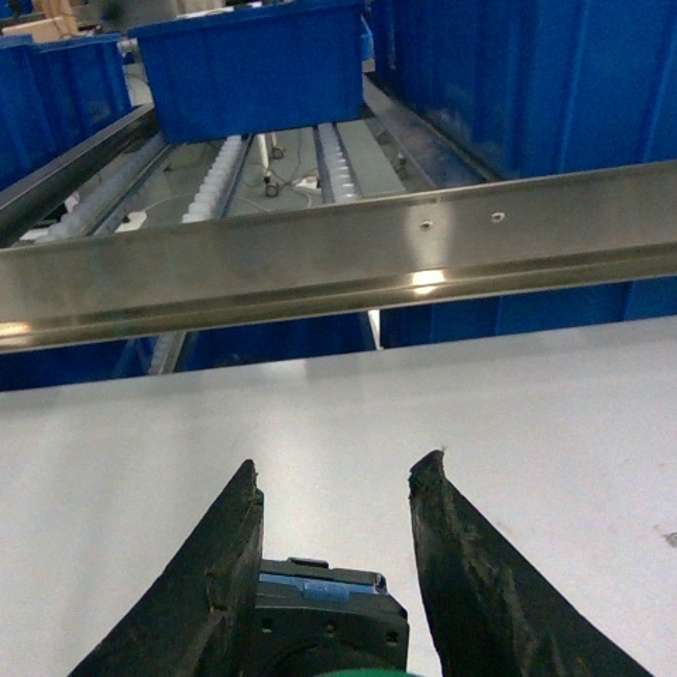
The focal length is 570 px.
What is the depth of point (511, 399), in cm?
49.6
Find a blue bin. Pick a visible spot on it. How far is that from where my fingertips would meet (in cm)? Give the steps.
Where the fingertips would meet: pixel (332, 478), depth ≈ 10.1 cm
Blue bin: pixel (287, 88), depth ≈ 85.6 cm
Ahead = object depth - fingertip depth = 85.6 - 10.1 = 75.5 cm
Right of the fingertips ≈ -0.2 cm
Down from the fingertips ≈ -42.1 cm
Distance = √(ahead² + right² + down²) = √(75.5² + (-0.2)² + (-42.1)²) = 86.4 cm
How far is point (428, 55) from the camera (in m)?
0.730
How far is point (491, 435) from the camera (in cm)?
47.0
